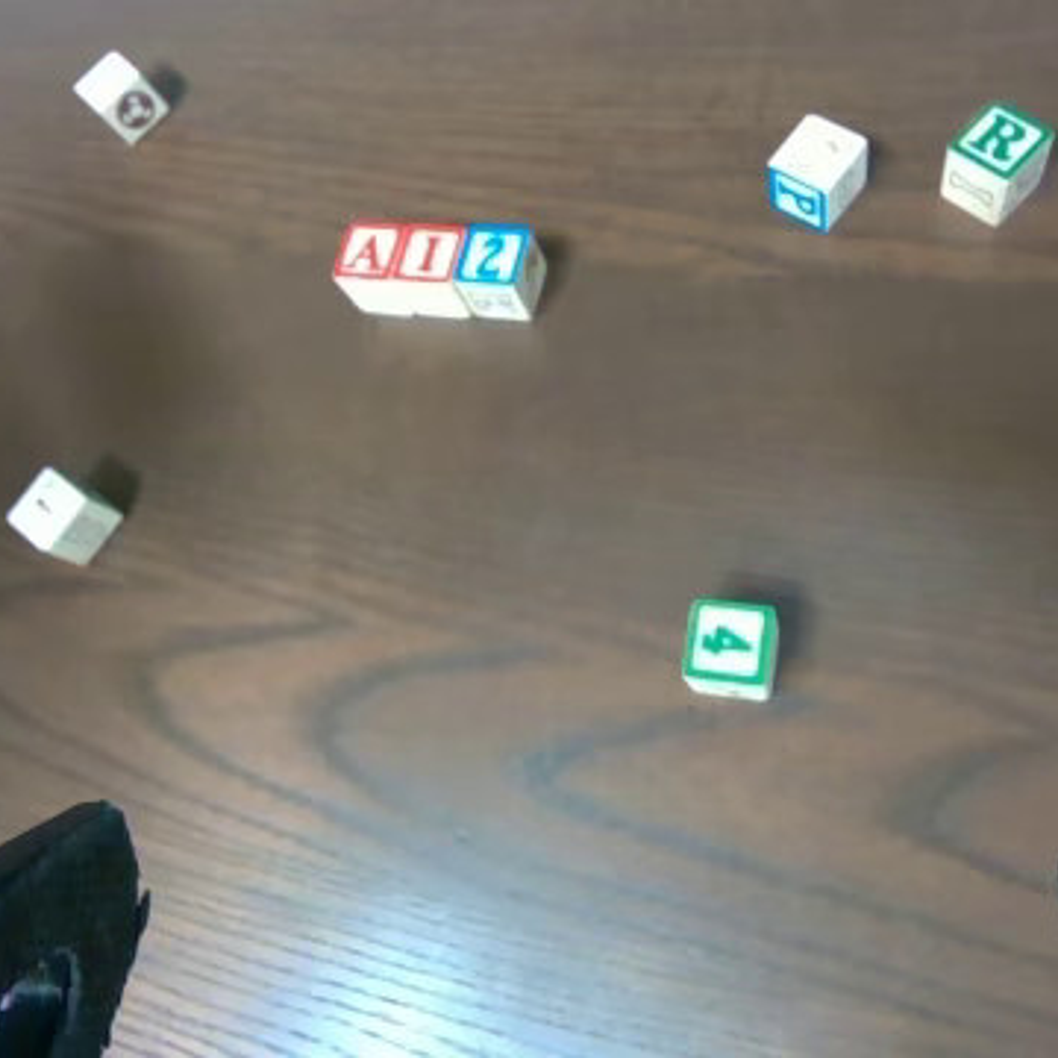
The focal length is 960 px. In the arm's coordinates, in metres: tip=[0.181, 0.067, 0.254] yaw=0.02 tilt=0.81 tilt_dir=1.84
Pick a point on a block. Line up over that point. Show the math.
Block: pixel (994, 151)
Spot straight below the gripper: (772, 878)
Offset right in the picture ≈ 0.105 m
Offset up in the picture ≈ 0.270 m
Picture right, in the arm's axes = (cos(yaw), sin(yaw)) = (cos(0.02), sin(0.02)) = (1.000, 0.020)
Picture up, in the arm's axes = (-sin(yaw), cos(yaw)) = (-0.020, 1.000)
Move = offset right × picture right + offset up × picture up = 0.105 × (1.000, 0.020) + 0.270 × (-0.020, 1.000) = (0.100, 0.272) m
New position = tip + move = (0.181, 0.067) + (0.100, 0.272) = (0.281, 0.339) m
Distance to move = √(0.100² + 0.272²) = 0.290 m
Lined up before moving (within 0.02 m)? 0.290 ≥ 0.02, so no
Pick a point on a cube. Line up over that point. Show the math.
Cube: pixel (733, 627)
Spot straight below the gripper: (772, 878)
Offset right in the picture ≈ -0.006 m
Offset up in the picture ≈ 0.084 m
Picture right, in the arm's axes = (cos(yaw), sin(yaw)) = (cos(0.02), sin(0.02)) = (1.000, 0.020)
Picture up, in the arm's axes = (-sin(yaw), cos(yaw)) = (-0.020, 1.000)
Move = offset right × picture right + offset up × picture up = -0.006 × (1.000, 0.020) + 0.084 × (-0.020, 1.000) = (-0.008, 0.084) m
New position = tip + move = (0.181, 0.067) + (-0.008, 0.084) = (0.173, 0.151) m
Distance to move = √((-0.008)² + 0.084²) = 0.084 m
Lined up before moving (within 0.02 m)? 0.084 ≥ 0.02, so no
